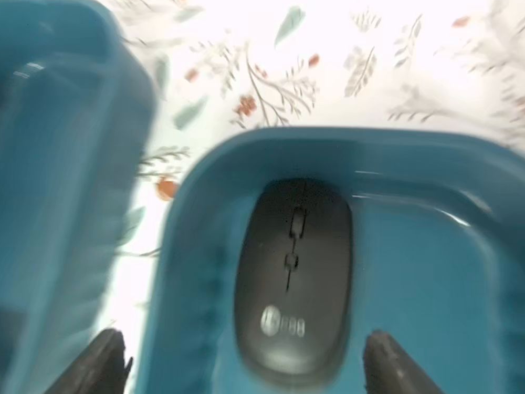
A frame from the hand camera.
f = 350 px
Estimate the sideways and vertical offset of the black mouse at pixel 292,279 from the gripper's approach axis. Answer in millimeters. right: 24 millimeters / down: 48 millimeters
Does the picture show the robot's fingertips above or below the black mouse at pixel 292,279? below
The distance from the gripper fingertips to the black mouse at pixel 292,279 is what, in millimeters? ~91 millimeters
